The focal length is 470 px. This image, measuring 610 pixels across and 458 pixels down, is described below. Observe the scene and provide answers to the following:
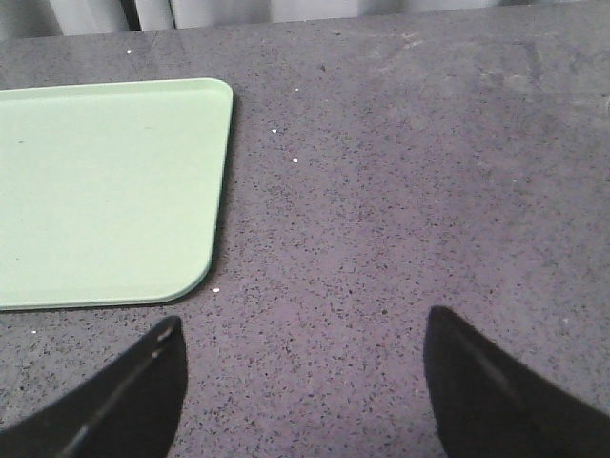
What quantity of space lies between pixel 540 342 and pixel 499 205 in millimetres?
115

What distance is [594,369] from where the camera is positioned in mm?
280

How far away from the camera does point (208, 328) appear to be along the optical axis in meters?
0.313

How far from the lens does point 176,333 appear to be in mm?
103

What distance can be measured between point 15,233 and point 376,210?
28.6cm

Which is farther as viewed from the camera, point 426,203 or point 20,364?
point 426,203

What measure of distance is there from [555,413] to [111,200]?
381mm

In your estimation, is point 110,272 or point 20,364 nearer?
point 20,364

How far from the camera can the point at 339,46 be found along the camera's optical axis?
54.1cm

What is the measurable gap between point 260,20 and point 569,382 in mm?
522

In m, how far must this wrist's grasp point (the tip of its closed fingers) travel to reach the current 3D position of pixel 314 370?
0.184

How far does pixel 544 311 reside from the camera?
0.306 m

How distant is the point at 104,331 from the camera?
316 millimetres

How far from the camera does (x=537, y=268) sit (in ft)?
1.075

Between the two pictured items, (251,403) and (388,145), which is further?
(388,145)

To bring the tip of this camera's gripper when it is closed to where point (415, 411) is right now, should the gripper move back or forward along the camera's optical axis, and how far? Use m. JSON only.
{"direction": "forward", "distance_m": 0.154}

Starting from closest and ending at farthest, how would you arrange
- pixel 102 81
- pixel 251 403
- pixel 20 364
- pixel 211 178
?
pixel 251 403 → pixel 20 364 → pixel 211 178 → pixel 102 81

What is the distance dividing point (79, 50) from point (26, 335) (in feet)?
1.267

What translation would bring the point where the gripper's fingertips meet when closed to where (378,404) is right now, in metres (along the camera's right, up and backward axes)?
(0.042, -0.076, -0.158)

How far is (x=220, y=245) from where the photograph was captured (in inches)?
14.12

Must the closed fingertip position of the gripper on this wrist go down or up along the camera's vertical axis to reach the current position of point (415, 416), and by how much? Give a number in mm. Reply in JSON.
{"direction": "down", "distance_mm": 81}

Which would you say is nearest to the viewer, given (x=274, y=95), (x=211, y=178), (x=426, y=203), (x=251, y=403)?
(x=251, y=403)

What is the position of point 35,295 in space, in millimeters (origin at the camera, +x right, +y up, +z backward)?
(-188, -55, -335)

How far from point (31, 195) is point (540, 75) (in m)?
0.492

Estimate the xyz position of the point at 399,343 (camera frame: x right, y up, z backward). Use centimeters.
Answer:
(6.2, -8.0, -29.8)

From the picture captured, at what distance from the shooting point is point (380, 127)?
441 millimetres

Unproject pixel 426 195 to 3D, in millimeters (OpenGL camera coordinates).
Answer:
(101, 18, -380)
